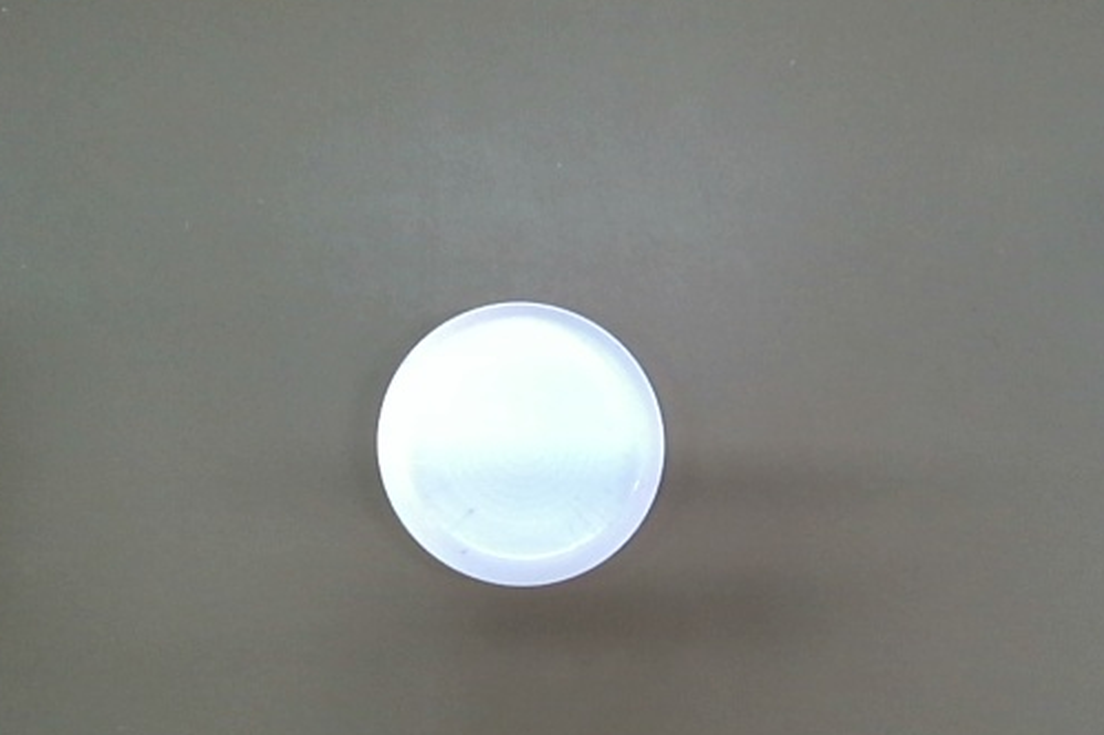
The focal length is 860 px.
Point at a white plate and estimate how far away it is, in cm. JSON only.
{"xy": [523, 419], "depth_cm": 56.3}
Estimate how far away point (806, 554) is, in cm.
58.7
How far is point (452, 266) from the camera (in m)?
0.552
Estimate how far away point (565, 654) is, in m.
0.594
